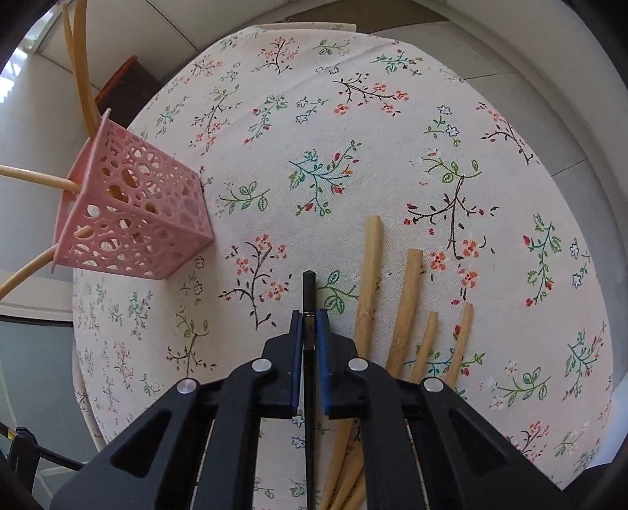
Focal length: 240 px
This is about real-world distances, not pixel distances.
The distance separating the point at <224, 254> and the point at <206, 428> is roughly 11.4 cm.
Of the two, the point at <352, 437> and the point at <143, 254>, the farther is the point at <143, 254>.
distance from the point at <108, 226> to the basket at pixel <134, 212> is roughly 1.8 cm
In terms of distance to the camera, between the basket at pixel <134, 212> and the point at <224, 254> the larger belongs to the point at <224, 254>.
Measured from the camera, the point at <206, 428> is 5.8 cm away.
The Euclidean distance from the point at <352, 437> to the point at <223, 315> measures 11.0 cm.
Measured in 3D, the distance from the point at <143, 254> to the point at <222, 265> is 5.6 cm.
